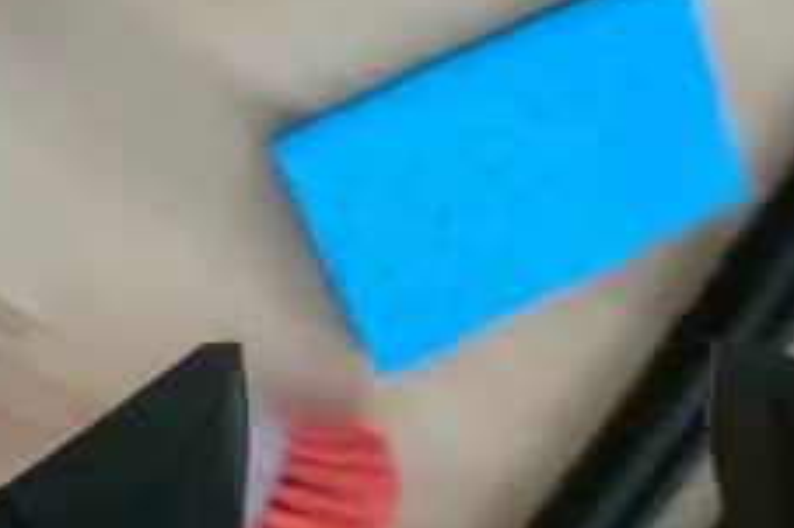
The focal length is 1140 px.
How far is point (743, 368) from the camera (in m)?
0.10
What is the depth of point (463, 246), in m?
0.27
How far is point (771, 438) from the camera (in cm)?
9.2
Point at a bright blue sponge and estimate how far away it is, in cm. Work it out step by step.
Position in the image: (536, 152)
Opposite edges: (324, 259), (713, 75)
Size in the image = sqrt((713 - 324)**2 + (259 - 75)**2) = 430 px
True size ~ 10.2 cm
Distance from the camera = focal length * true size / size in the image = 1140 * 10.2 / 430 = 27.0 cm
